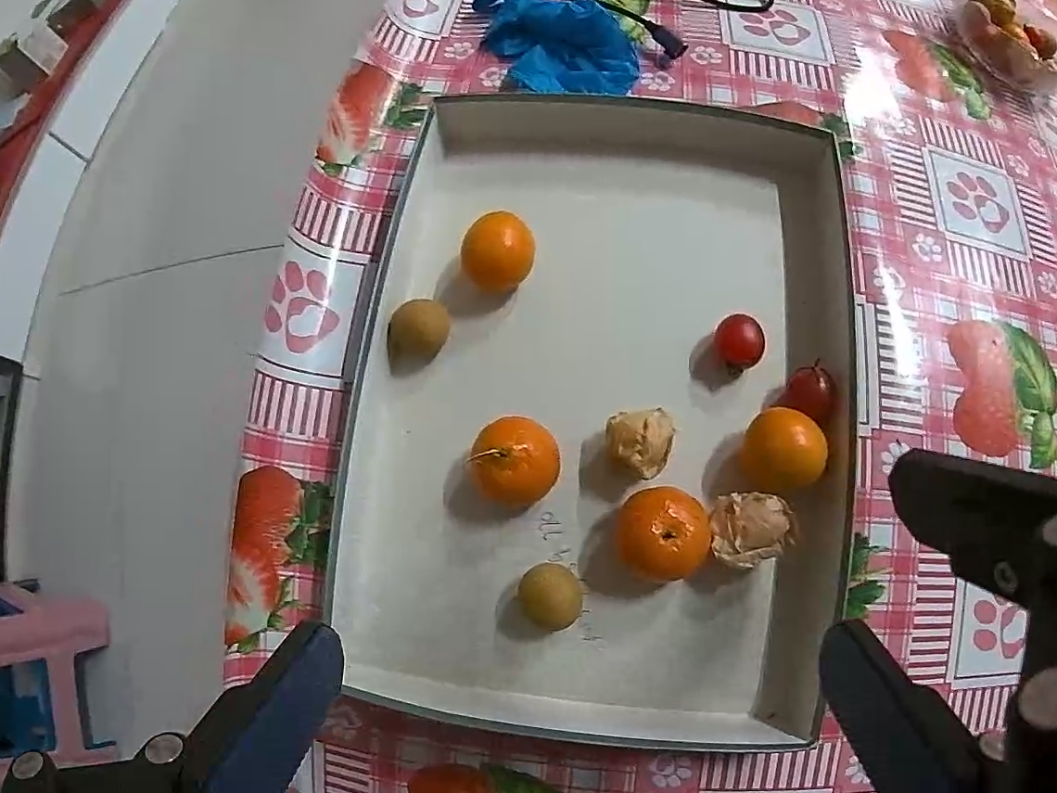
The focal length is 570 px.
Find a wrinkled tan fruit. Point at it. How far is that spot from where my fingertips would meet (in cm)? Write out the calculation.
Where the fingertips would meet: pixel (579, 610), depth ≈ 13.1 cm
Wrinkled tan fruit: pixel (549, 594), depth ≈ 21.7 cm
Ahead = object depth − fingertip depth = 21.7 − 13.1 = 8.6 cm
Right of the fingertips ≈ -1.2 cm
Down from the fingertips ≈ 1.6 cm
Straight-line distance = √(ahead² + right² + down²) = √(8.6² + (-1.2)² + 1.6²) = 8.8 cm
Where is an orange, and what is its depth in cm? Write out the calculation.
Pixel: (663, 527)
Edge pixels: (663, 486), (663, 581)
Apparent span = 581 − 486 = 95 px
True span ≈ 3.6 cm
Depth = focal length × true span ÷ apparent span = 570 × 3.6 ÷ 95 = 21.6 cm
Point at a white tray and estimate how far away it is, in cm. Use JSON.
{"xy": [673, 217], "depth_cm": 26.0}
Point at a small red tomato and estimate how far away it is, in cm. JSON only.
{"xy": [740, 338], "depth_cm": 23.1}
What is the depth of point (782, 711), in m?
0.22
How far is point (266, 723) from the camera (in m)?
0.08
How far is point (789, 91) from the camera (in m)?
0.27
